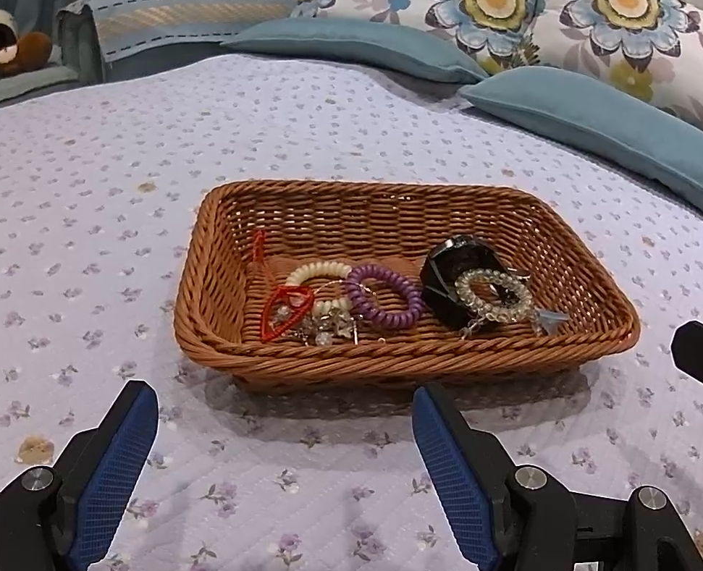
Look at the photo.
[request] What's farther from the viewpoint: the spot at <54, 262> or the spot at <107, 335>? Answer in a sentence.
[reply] Of the spot at <54, 262> and the spot at <107, 335>, the camera is farther from the spot at <54, 262>.
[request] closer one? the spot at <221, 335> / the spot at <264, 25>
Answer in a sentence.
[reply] When the spot at <221, 335> and the spot at <264, 25> are compared by distance to the camera, the closer is the spot at <221, 335>.
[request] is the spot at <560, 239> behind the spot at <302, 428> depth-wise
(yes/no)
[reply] yes
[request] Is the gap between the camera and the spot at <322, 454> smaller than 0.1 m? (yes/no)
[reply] no
